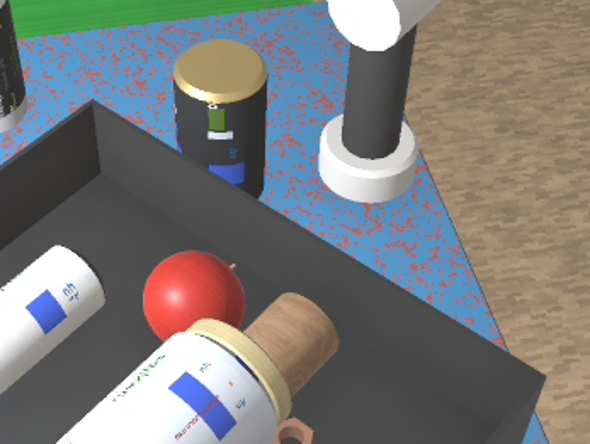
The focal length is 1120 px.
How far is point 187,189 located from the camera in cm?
79.8

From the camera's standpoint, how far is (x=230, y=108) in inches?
29.97

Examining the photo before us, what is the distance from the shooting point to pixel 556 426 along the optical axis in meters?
1.744

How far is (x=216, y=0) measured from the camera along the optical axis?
1.212 meters

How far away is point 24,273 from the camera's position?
2.410ft

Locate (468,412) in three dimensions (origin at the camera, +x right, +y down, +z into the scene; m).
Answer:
(0.113, 0.125, 0.735)

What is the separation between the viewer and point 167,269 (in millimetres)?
722

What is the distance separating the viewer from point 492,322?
78.9 cm

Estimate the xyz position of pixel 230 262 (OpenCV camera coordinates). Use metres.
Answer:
(-0.047, 0.030, 0.811)

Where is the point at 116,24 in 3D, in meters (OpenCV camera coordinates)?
(-0.194, -0.214, 1.203)

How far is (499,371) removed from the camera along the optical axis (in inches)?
27.18

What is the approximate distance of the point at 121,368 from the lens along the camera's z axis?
29.36 inches
